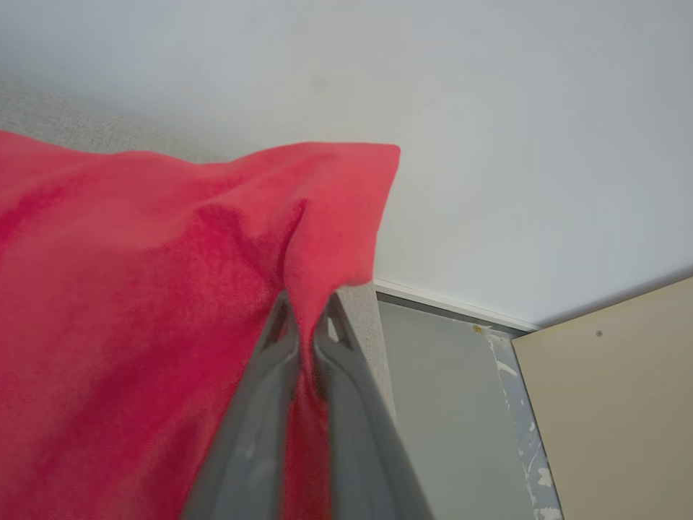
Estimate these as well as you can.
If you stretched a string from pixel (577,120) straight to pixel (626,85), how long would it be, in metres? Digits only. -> 0.050
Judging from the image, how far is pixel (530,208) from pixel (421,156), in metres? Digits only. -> 0.197
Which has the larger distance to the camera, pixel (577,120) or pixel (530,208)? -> pixel (530,208)
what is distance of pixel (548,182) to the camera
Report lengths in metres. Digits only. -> 0.480
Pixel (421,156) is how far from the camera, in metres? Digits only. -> 0.430
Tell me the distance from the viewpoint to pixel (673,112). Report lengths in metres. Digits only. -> 0.413
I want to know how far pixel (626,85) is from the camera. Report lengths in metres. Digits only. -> 0.384
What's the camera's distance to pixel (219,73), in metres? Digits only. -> 0.333
